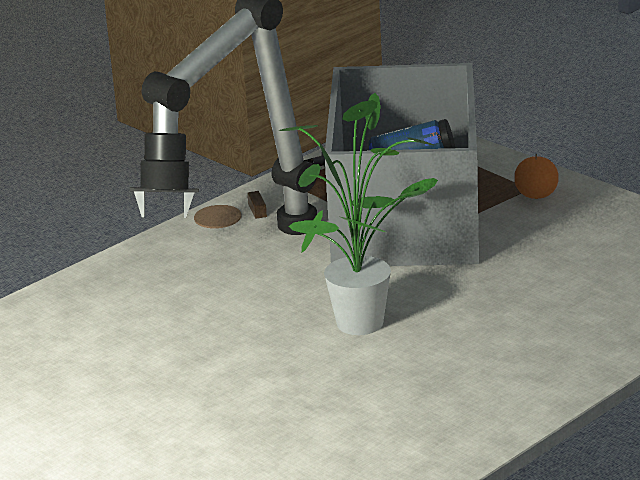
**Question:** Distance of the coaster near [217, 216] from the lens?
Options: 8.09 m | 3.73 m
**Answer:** 3.73 m

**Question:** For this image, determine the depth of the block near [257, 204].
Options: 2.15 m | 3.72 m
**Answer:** 3.72 m

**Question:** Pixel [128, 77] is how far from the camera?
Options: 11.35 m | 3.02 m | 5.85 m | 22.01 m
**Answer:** 5.85 m

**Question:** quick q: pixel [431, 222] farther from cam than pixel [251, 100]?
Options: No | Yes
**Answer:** No

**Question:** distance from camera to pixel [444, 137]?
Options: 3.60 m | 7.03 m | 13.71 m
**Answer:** 3.60 m

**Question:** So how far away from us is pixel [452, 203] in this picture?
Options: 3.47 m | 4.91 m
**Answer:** 3.47 m

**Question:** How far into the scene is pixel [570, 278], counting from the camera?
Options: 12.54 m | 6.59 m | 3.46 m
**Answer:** 3.46 m

